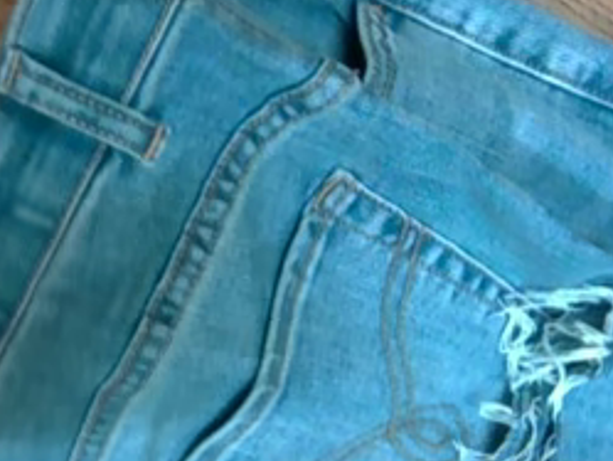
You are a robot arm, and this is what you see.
Estimate how far from the lens the frayed hem at pixel x=510, y=440 is.
Answer: Approximately 311 mm.
Is the spot at x=473, y=272 less than 700 mm out from the lens? Write 1 for yes and 0 for no.
Answer: 1
The back pocket at pixel x=340, y=415 is less than 700 mm from camera, true? Write 1 for yes and 0 for no.
Answer: 1
Estimate the distance from the camera to the spot at x=390, y=299.
Answer: Somewhere near 288 mm.
Measure the straight-line distance from the back pocket at pixel x=340, y=415 to the frayed hem at pixel x=510, y=440.
Answer: About 67 mm.
Distance between the spot at x=136, y=183 and the spot at x=473, y=272 please
Answer: It comes to 122 mm.
